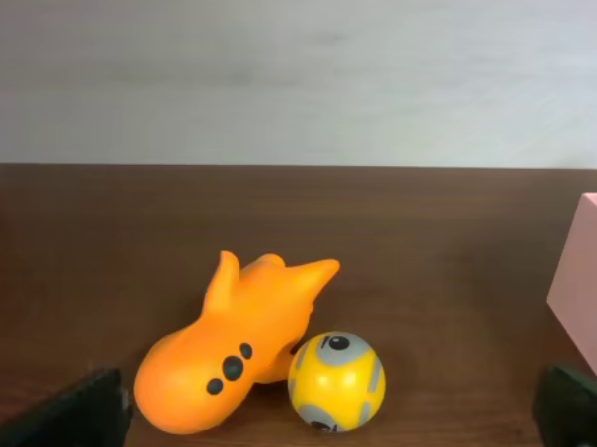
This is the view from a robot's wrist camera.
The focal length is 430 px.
If a push sent the yellow ball sliding toward the orange toy, which direction would it head from the camera's viewpoint, right or left? -> left
To push the orange toy away from the yellow ball, which side of the orange toy does my hand go on, left or right, from the camera's view? -> right
